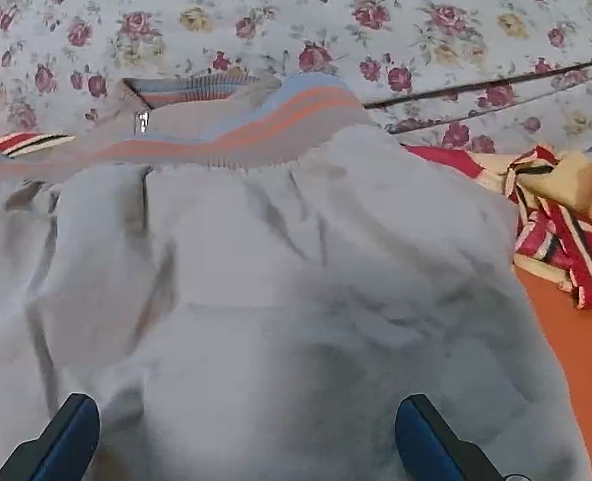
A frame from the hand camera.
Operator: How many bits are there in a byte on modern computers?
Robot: Eight bits
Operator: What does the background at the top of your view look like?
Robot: It is a pale surface, seemingly fabric, printed with pink, red and yellowish flowers.
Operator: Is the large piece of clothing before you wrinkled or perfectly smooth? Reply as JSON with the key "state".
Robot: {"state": "wrinkled"}
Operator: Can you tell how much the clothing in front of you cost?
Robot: No, I can't tell its price from the photo.
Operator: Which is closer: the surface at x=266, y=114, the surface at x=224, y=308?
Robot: The surface at x=224, y=308
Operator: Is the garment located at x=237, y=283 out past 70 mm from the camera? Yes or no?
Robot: Yes
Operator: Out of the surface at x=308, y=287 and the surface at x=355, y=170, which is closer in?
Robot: The surface at x=308, y=287
